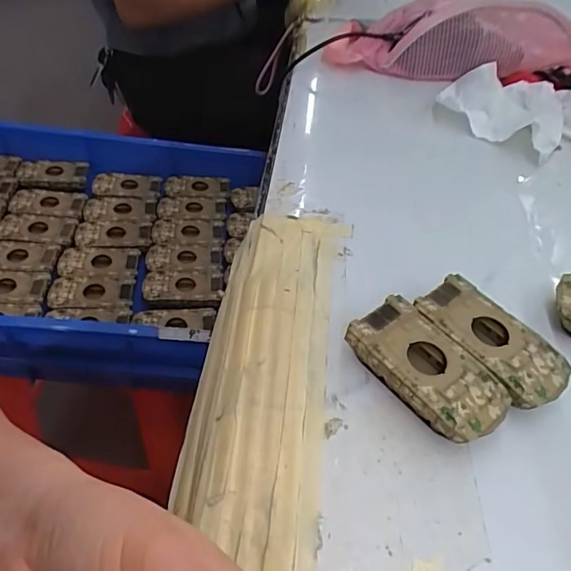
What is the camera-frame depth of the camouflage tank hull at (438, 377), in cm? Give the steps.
Edge pixels: (368, 314), (492, 432)
Real size across the line of sight ~ 10.7 cm
Size in pixels = sqrt((492 - 368)**2 + (432 - 314)**2) = 171 px
Focal length ~ 500 px
Distance = focal length * real size / size in pixels = 500 * 10.7 / 171 = 31.3 cm
